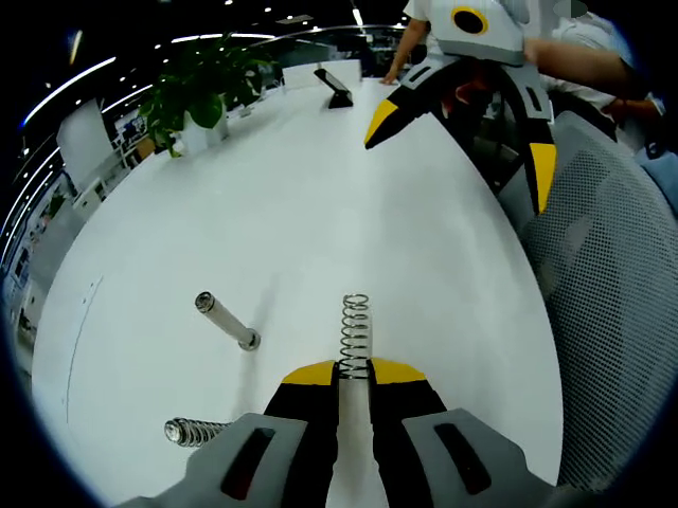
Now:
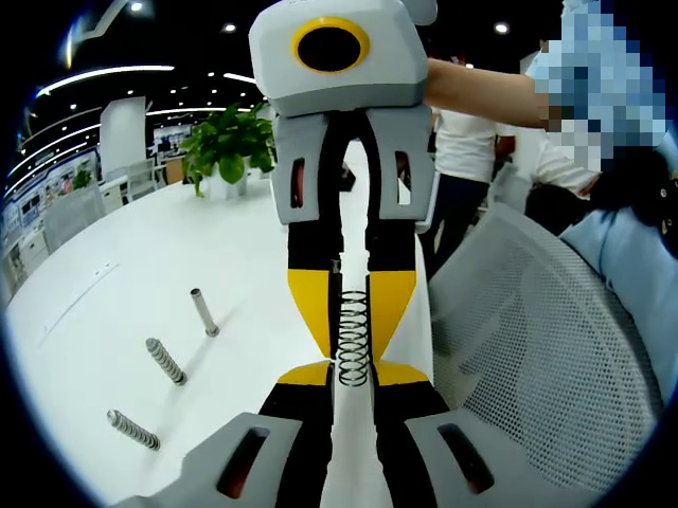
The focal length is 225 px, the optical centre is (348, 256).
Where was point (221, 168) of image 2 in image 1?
[194, 115]
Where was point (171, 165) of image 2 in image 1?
[140, 145]
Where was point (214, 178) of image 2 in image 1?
[188, 130]
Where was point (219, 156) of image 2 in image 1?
[188, 102]
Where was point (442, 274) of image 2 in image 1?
[514, 188]
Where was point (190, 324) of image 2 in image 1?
[211, 337]
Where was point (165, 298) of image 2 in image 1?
[165, 305]
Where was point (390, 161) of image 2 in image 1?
moved
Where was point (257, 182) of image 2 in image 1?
[239, 123]
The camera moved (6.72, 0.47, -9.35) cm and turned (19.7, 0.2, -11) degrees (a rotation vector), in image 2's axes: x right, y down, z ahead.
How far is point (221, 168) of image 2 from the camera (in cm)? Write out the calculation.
Same point in image 1: (194, 115)
Lens distortion: too large to triangulate
Depth by eye ≈ 51.0 cm
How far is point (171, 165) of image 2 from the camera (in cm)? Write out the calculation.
Same point in image 1: (140, 145)
Lens distortion: too large to triangulate
Depth by eye ≈ 322.3 cm
